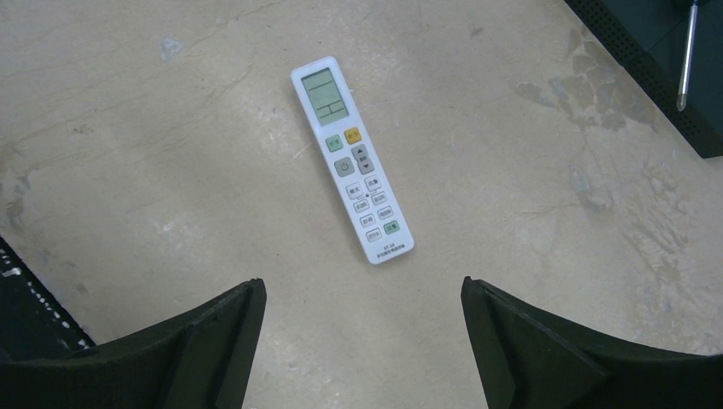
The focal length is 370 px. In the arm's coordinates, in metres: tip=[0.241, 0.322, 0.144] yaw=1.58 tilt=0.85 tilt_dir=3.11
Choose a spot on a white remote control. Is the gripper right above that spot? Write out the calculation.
White remote control: pixel (320, 84)
Spot straight below the gripper: (356, 250)
Gap right in the picture ≈ -0.028 m
Gap up in the picture ≈ 0.118 m
Picture right, in the arm's axes = (cos(yaw), sin(yaw)) = (cos(1.58), sin(1.58)) = (-0.009, 1.000)
Picture up, in the arm's axes = (-sin(yaw), cos(yaw)) = (-1.000, -0.009)
Move = gap right × picture right + gap up × picture up = -0.028 × (-0.009, 1.000) + 0.118 × (-1.000, -0.009) = (-0.118, -0.029) m
Goal = tip + move = (0.241, 0.322) + (-0.118, -0.029) = (0.123, 0.293) m
Length of the move = √((-0.118)² + (-0.029)²) = 0.122 m
Lined up (within 0.02 m)? 0.122 ≥ 0.02, so no
